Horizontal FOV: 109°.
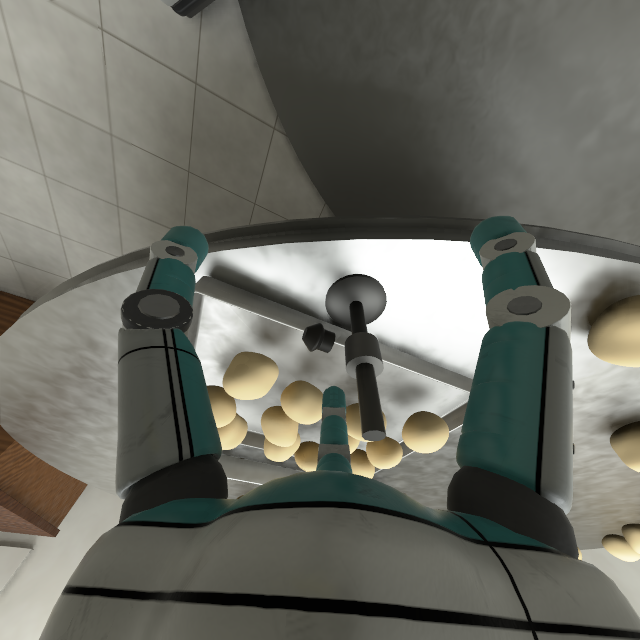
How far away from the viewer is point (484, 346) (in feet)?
0.214

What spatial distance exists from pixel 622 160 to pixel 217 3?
1578 millimetres

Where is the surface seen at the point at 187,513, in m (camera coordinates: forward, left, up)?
(0.037, 0.022, -0.031)

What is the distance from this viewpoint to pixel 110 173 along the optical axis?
1.025 meters

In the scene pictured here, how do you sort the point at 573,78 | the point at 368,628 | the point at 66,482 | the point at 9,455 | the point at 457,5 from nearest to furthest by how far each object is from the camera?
the point at 368,628
the point at 457,5
the point at 573,78
the point at 9,455
the point at 66,482

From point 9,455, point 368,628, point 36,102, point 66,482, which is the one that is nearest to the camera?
point 368,628

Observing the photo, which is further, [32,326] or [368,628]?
[32,326]

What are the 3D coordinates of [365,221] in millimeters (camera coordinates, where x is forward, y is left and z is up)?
(355, -70, 153)

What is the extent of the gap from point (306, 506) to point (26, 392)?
3.220 feet

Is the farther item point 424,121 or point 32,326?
point 424,121

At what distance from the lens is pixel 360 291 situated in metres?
0.351

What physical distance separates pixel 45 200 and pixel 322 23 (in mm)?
1436

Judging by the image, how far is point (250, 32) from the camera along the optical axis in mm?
746

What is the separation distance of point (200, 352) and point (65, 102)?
1.235 m

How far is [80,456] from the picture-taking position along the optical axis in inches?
34.64

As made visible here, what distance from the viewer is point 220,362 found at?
487 mm

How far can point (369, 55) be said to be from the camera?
0.766m

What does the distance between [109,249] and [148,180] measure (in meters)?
0.499

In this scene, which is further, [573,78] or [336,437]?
[573,78]

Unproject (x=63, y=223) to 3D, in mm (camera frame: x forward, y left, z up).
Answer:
(1174, 1315, 495)

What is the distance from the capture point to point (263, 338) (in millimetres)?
437

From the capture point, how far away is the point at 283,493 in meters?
0.028

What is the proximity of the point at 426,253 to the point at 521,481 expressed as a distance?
13.01 inches
